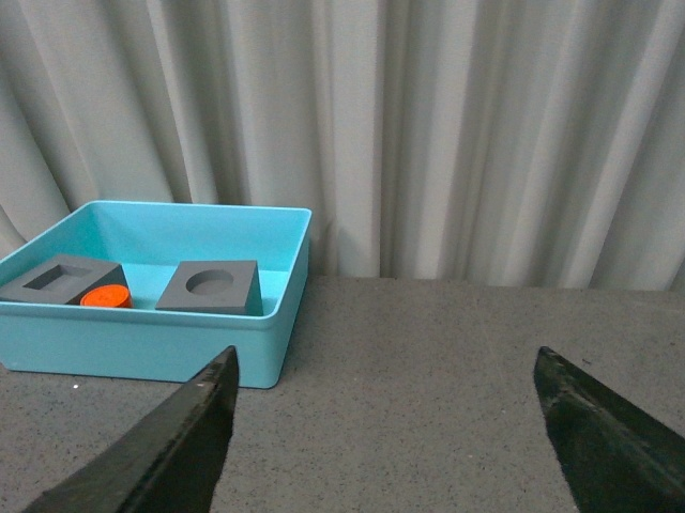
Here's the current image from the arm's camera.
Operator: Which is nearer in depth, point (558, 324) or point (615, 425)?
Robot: point (615, 425)
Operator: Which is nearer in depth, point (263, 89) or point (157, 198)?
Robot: point (263, 89)
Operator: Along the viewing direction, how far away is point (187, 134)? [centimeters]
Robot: 53.4 centimetres
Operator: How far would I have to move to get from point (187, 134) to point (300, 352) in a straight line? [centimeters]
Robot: 30.6 centimetres
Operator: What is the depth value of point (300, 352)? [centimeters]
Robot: 48.2 centimetres
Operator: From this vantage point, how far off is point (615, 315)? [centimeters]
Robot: 54.5 centimetres
